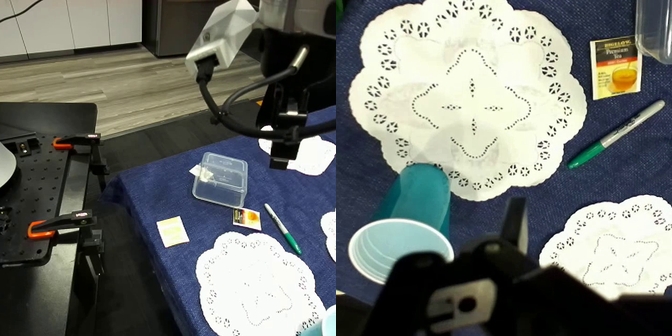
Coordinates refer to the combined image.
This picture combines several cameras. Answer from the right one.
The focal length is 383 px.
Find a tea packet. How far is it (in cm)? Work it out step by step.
Location: (617, 68)
Endpoints: (612, 39), (620, 95)
Apparent span = √((620 − 612)² + (95 − 39)²) = 57 px
True span ≈ 6.1 cm
Distance = focal length × true span ÷ apparent span = 383 × 6.1 ÷ 57 = 41.0 cm
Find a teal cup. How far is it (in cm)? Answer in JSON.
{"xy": [413, 210], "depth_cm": 36.8}
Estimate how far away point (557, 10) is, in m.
0.38
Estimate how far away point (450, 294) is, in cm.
11.0
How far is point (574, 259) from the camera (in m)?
0.56
